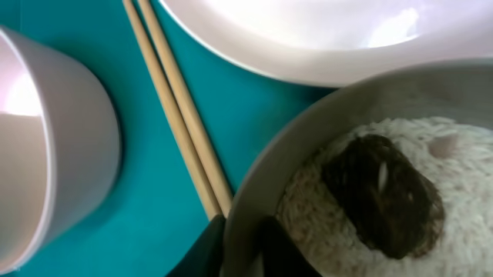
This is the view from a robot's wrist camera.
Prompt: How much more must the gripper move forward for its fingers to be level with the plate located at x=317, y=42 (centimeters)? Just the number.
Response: 3.9

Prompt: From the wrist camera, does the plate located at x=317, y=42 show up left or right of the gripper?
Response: right

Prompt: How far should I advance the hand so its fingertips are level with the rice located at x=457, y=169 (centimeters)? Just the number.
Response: 1.2

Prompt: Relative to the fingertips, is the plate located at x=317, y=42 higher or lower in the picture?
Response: higher

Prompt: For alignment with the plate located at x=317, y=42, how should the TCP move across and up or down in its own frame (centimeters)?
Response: 3.0 to the right and 6.4 up

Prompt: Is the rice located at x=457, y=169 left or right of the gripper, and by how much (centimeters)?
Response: 8.4 to the right

